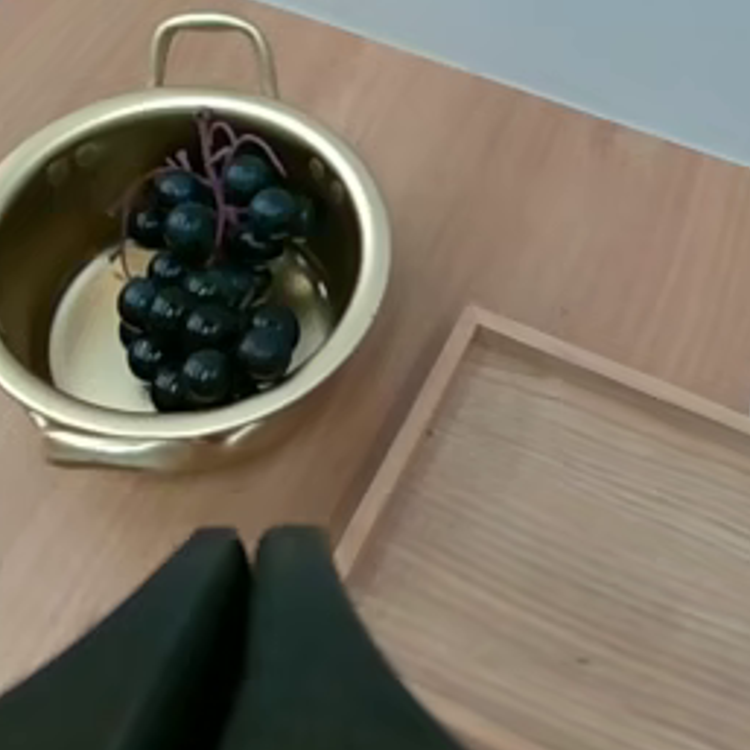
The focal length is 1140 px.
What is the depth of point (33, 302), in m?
0.472
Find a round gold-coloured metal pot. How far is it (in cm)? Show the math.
Position in the image: (36, 275)
Edge pixels: (9, 392), (337, 138)
Size in pixels = sqrt((337 - 9)^2 + (392 - 138)^2) = 415 px
Physical size: about 16.1 cm
Distance = focal length * physical size / size in pixels = 1140 * 16.1 / 415 = 44.2 cm
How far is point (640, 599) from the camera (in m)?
0.420
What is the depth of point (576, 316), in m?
0.501
